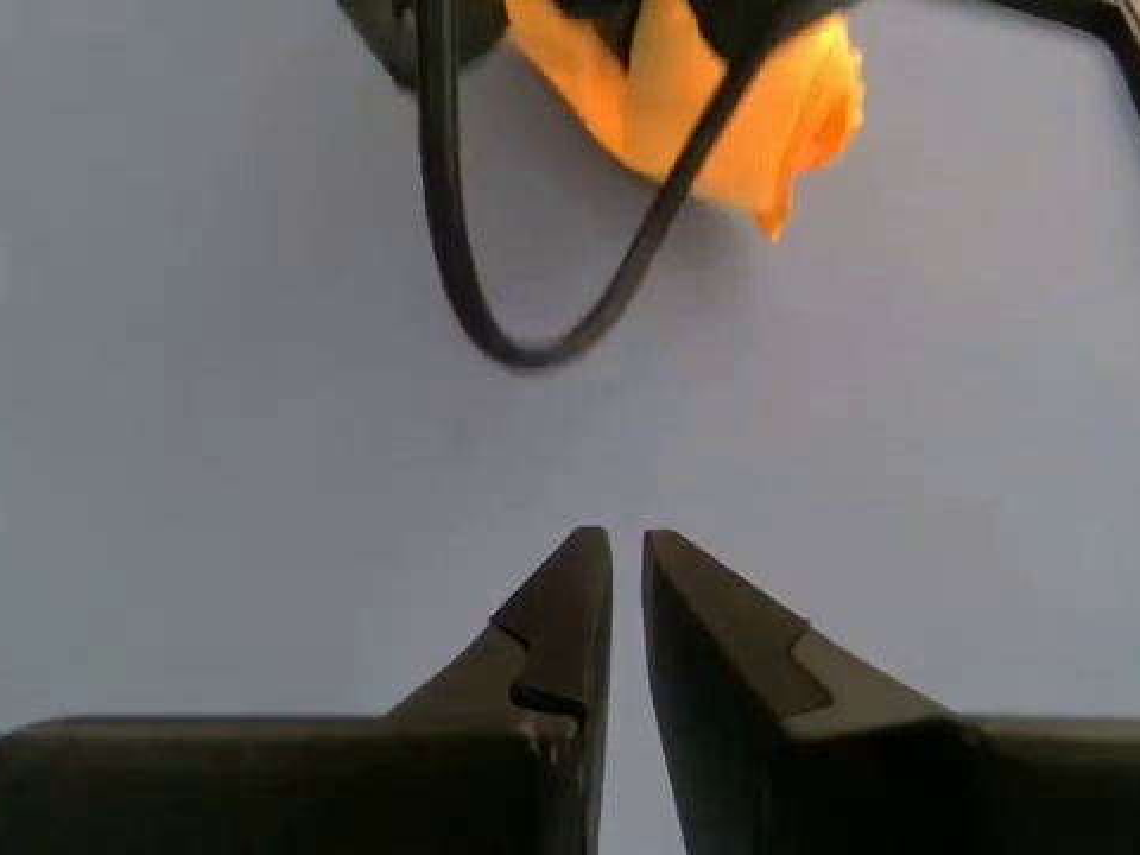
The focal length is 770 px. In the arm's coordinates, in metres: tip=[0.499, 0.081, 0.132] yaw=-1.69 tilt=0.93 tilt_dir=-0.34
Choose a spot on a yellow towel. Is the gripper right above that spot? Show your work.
Yellow towel: pixel (794, 122)
Spot straight below the gripper: (457, 720)
Error right in the picture ≈ 0.090 m
Error up in the picture ≈ 0.184 m
Picture right, in the arm's axes = (cos(yaw), sin(yaw)) = (cos(-1.69), sin(-1.69)) = (-0.119, -0.993)
Picture up, in the arm's axes = (-sin(yaw), cos(yaw)) = (0.993, -0.119)
Move = error right * picture right + error up * picture up = 0.090 * (-0.119, -0.993) + 0.184 * (0.993, -0.119) = (0.172, -0.111) m
Target = tip + move = (0.499, 0.081) + (0.172, -0.111) = (0.671, -0.030) m
Length of the move = sqrt(0.172^2 + (-0.111)^2) = 0.205 m
Lined up (within 0.02 m)? 0.205 >= 0.02, so no
